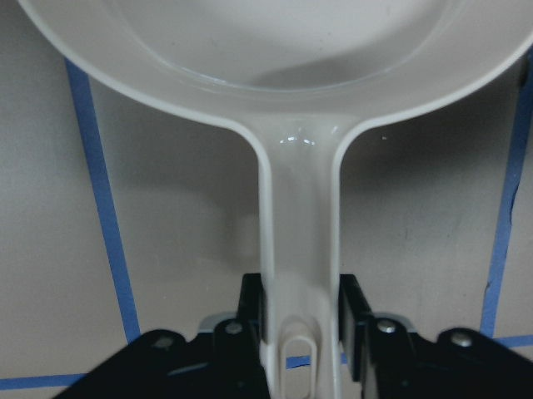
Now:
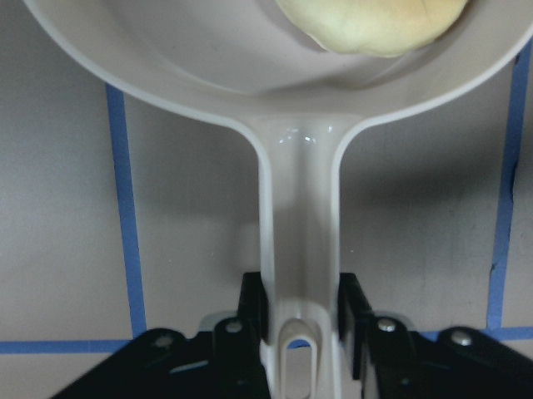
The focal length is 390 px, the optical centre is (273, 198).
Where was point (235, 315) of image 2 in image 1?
on the gripper
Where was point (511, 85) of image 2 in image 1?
[517, 109]
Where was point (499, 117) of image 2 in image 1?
[502, 142]
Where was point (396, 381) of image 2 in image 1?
on the gripper
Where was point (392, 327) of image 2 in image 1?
on the gripper
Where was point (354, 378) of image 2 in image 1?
on the gripper
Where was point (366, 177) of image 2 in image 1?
[365, 204]
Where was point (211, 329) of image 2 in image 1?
on the gripper
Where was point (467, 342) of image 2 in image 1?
on the gripper
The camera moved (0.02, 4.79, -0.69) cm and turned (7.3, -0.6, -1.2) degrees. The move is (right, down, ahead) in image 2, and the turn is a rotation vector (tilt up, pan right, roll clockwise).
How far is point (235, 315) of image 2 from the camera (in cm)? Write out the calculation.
In image 1: it moves with the camera, so can't triangulate
Depth: about 11.9 cm
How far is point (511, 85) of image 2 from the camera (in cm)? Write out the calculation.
In image 1: (517, 109)
Lens distortion: small
With the camera's turn undone = (517, 109) rotated by (-7.3, 0.6, 1.2) degrees = (519, 165)
Shift in y = 165 - 85 = 80 px
Pixels from centre = 165 - 198 = -33 px
Depth = (focal length * move down - pixels from centre * move ahead) / shift = (390 * 4.79 - (-33) * (-0.69)) / 80 = (1868.1 - 22.77) / 80 = 1845.33 / 80 = 23.1 cm
